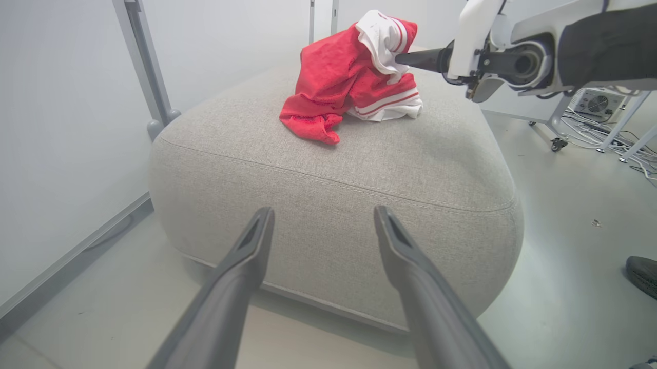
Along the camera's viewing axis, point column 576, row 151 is 1171 mm out.
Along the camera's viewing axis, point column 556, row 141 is 1121 mm out.
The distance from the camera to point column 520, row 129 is 1309 mm.
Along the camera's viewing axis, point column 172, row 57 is 640 mm out.
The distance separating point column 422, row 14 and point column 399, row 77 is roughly 1135 mm.
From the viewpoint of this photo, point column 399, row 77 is 333 mm away.
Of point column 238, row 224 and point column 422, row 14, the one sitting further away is point column 422, row 14.
